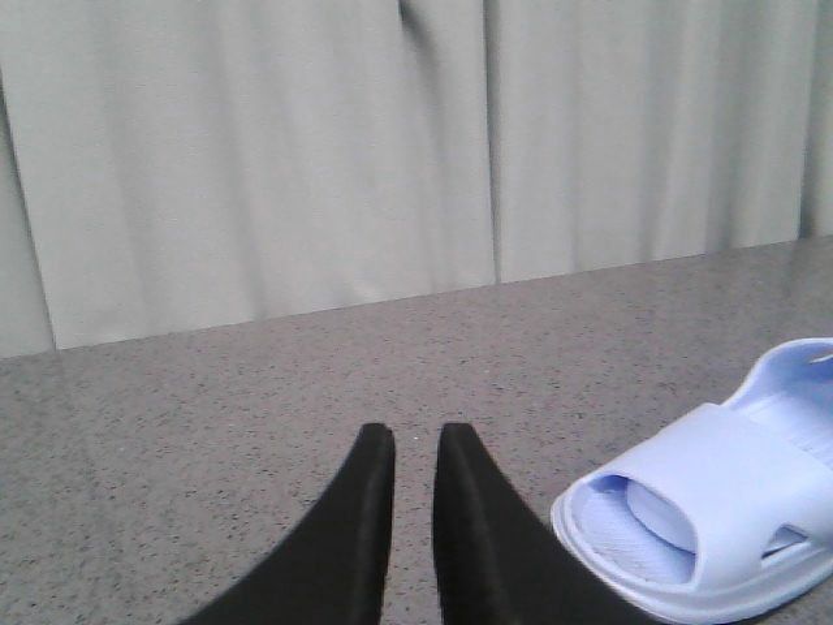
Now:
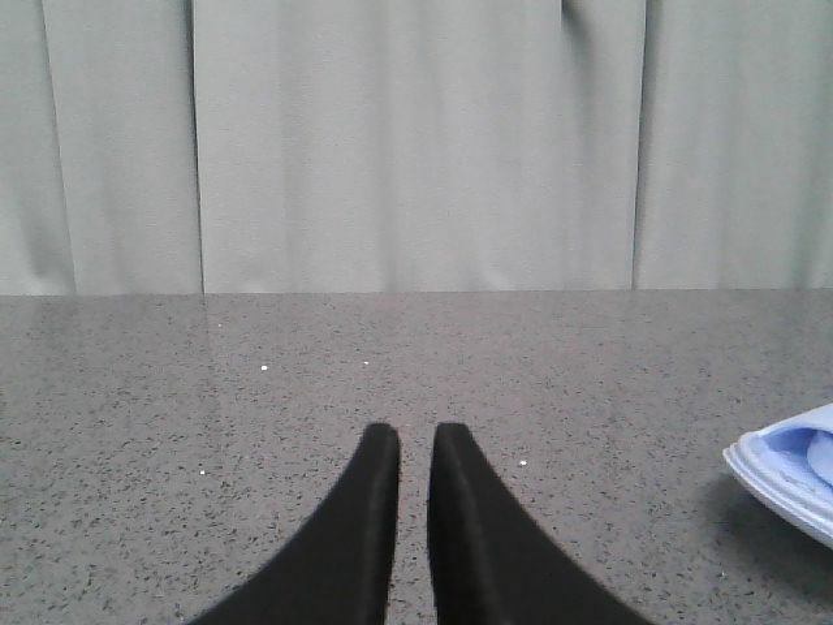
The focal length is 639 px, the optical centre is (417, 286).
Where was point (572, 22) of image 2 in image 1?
[413, 32]
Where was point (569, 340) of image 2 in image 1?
[436, 359]
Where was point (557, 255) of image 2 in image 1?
[424, 260]
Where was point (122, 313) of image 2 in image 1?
out of view
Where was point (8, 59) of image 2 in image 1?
out of view
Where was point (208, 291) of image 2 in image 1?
[61, 346]
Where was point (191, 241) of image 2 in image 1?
[33, 295]
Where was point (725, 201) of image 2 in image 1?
[574, 190]
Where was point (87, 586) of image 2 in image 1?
out of view
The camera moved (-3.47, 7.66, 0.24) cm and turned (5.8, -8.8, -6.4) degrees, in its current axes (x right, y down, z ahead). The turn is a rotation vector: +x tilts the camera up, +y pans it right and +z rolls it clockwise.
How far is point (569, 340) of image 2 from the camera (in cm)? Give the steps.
In image 1: (436, 359)
Lens distortion: small
Without the rotation = (436, 359) rotated by (-5.8, 8.8, 6.4) degrees = (524, 435)
Shift in y = 435 − 340 = 95 px
Pixels from centre = 435 − 286 = 149 px
Depth = (focal length × move down − pixels from centre × move ahead) ÷ shift = (639 × 7.66 − 149 × 0.24) ÷ 95 = (4894.74 − 35.76) ÷ 95 = 4858.98 ÷ 95 = 51.1 cm
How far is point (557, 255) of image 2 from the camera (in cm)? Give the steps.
In image 1: (424, 260)
Lens distortion: small
Without the rotation = (424, 260) rotated by (-5.8, 8.8, 6.4) degrees = (522, 331)
Shift in y = 331 − 255 = 76 px
Pixels from centre = 331 − 286 = 45 px
Depth = (focal length × move down − pixels from centre × move ahead) ÷ shift = (639 × 7.66 − 45 × 0.24) ÷ 76 = (4894.74 − 10.8) ÷ 76 = 4883.94 ÷ 76 = 64.3 cm
